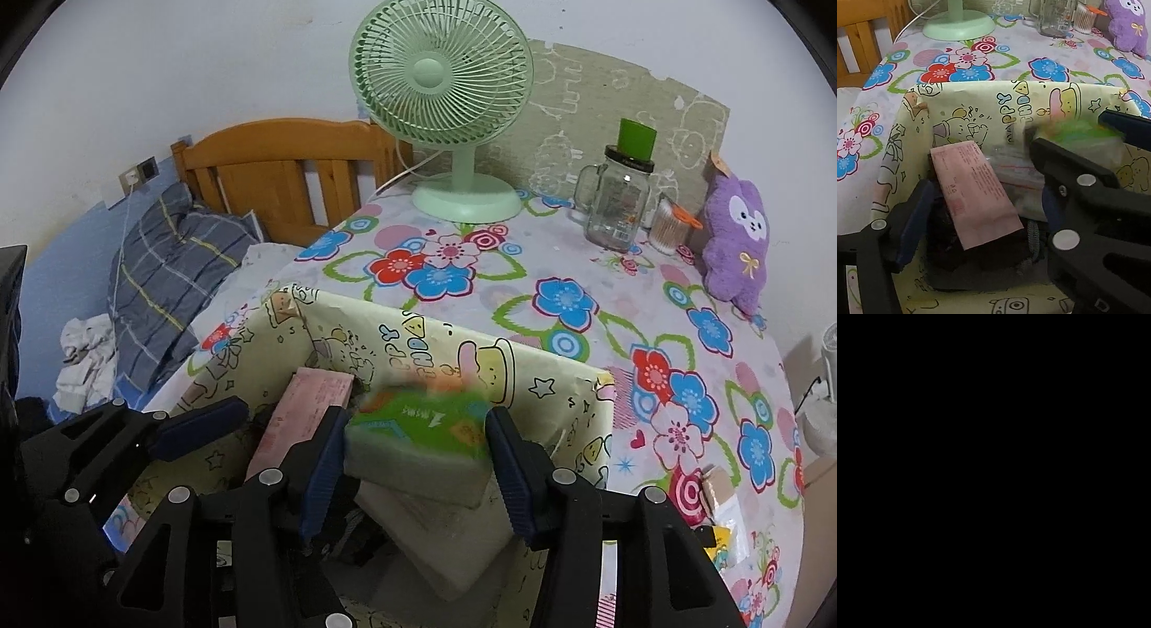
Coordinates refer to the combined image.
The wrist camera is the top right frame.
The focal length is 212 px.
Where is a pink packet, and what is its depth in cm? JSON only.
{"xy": [977, 194], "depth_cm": 13.5}
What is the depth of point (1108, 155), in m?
0.125
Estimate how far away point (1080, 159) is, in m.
0.082
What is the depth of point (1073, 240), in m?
0.047
